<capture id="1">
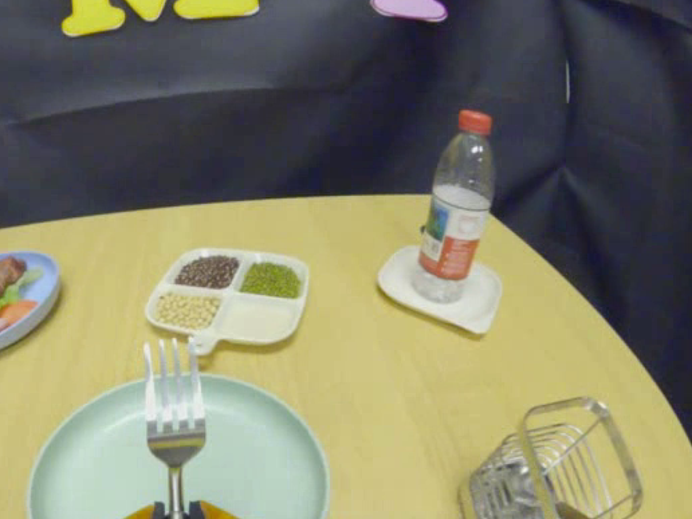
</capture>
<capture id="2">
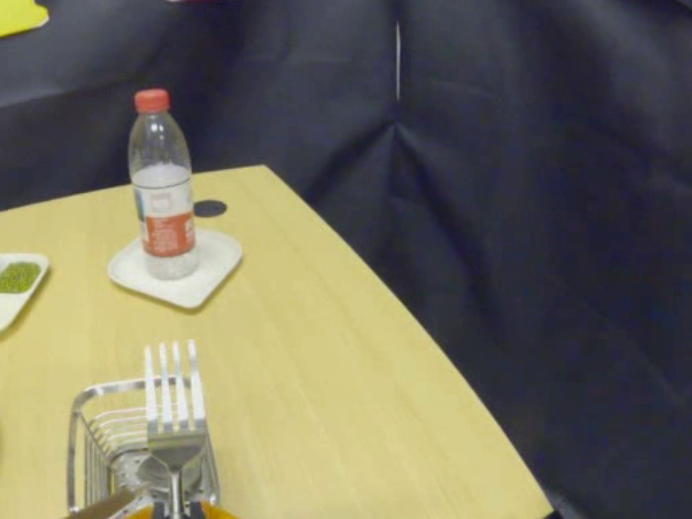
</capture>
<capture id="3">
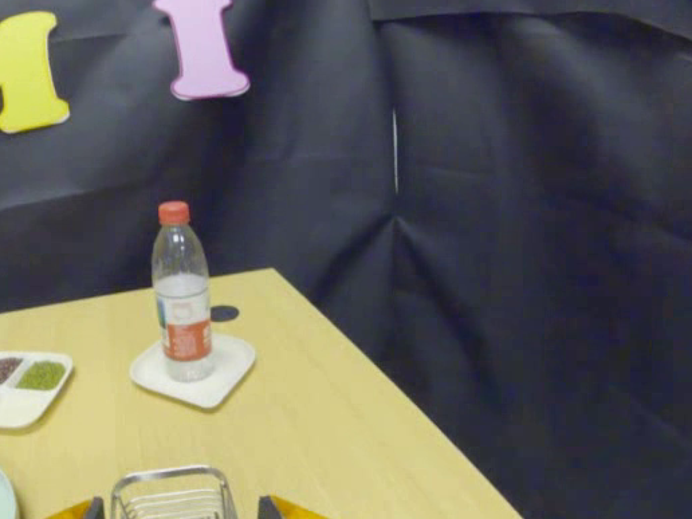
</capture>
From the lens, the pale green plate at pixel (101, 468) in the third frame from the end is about 9 inches away.
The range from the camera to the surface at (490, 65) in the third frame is 30 inches.
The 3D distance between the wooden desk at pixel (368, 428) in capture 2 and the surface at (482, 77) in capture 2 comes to 30 inches.
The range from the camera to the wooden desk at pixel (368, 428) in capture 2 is 13 inches.
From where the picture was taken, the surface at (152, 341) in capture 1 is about 15 inches away.
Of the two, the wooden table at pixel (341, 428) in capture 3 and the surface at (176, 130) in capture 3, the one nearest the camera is the wooden table at pixel (341, 428) in capture 3.
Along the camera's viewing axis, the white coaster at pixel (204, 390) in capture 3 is 18 inches out.
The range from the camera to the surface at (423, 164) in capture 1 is 37 inches.
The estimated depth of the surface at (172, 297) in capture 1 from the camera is 17 inches.
